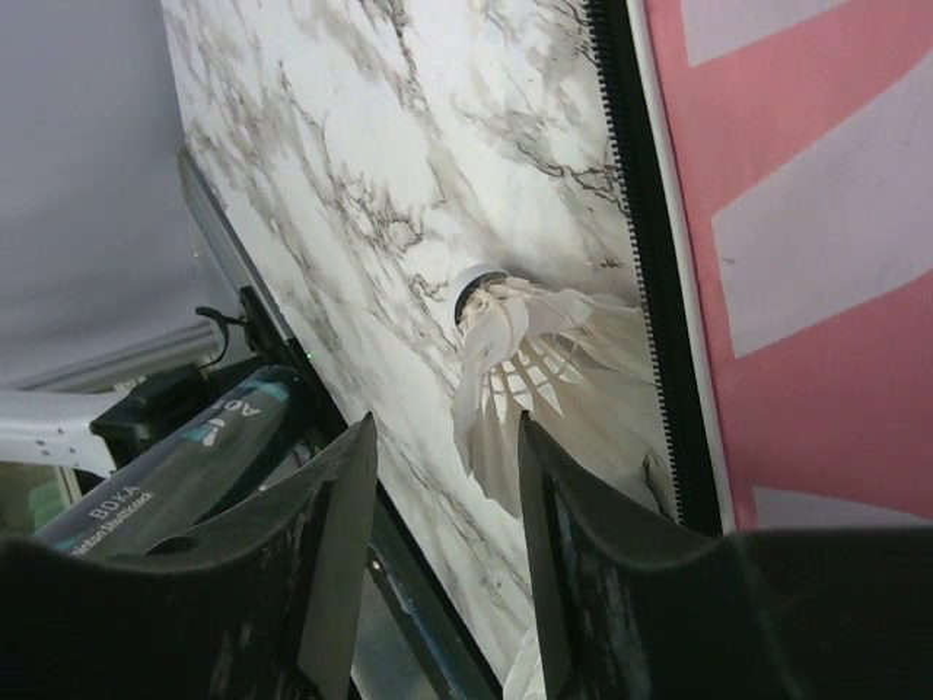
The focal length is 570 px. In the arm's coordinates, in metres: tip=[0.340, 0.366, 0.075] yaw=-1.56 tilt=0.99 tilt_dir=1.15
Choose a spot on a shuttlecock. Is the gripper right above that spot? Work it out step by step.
Shuttlecock: pixel (561, 356)
Going straight down, the gripper lands at: (466, 420)
Error right in the image ~ -0.011 m (measured parallel to the ground, though from here the point appears right of the landing spot)
Error up in the image ~ -0.001 m
Image right, in the arm's axes = (cos(yaw), sin(yaw)) = (cos(-1.56), sin(-1.56)) = (0.011, -1.000)
Image up, in the arm's axes = (-sin(yaw), cos(yaw)) = (1.000, 0.011)
Move = error right * image right + error up * image up = -0.011 * (0.011, -1.000) + (-0.001) * (1.000, 0.011) = (-0.001, 0.011) m
Target = tip + move = (0.340, 0.366) + (-0.001, 0.011) = (0.339, 0.377) m
Length of the move = sqrt((-0.001)**2 + 0.011**2) = 0.011 m
Lined up (within 0.02 m)? 0.011 < 0.02, so yes
